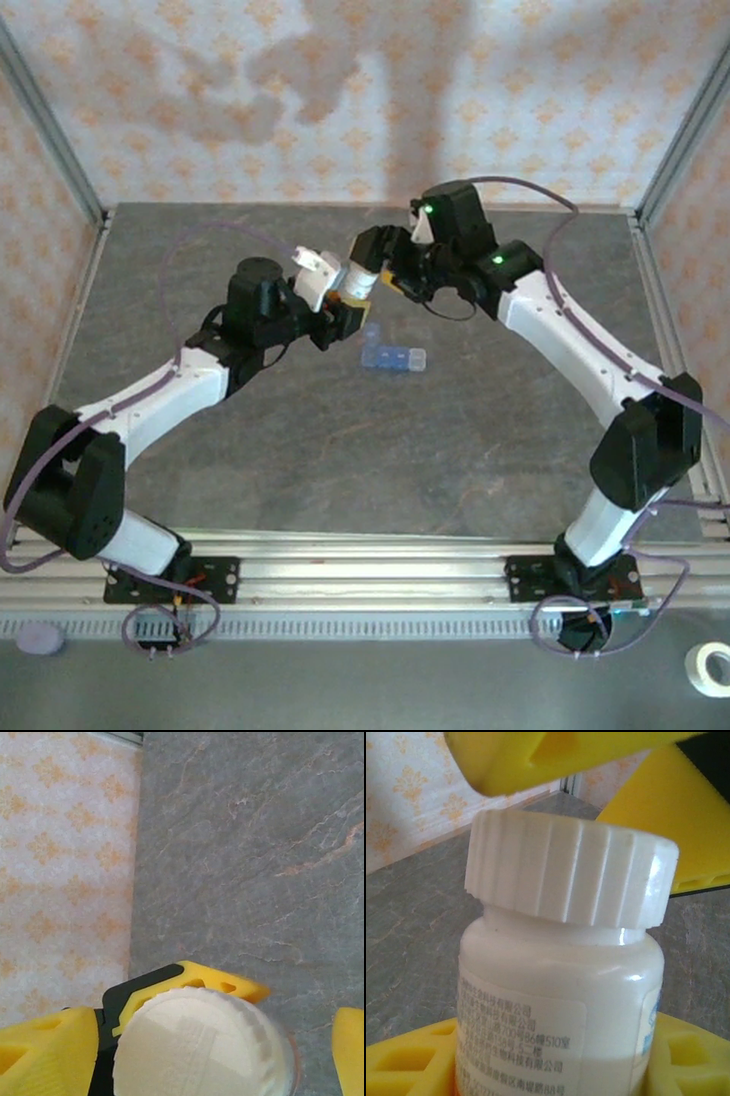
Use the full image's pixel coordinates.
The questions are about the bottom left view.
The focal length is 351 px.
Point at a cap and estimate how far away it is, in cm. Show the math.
Pixel: (201, 1053)
Endpoints: (117, 1048), (292, 1048)
Span in pixels = 292 - 117 = 175 px
Actual span ≈ 5.0 cm
Depth = focal length * actual span / span in pixels = 351 * 5.0 / 175 = 10.0 cm
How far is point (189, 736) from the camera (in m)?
0.566
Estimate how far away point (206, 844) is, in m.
0.520
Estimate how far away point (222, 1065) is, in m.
0.090
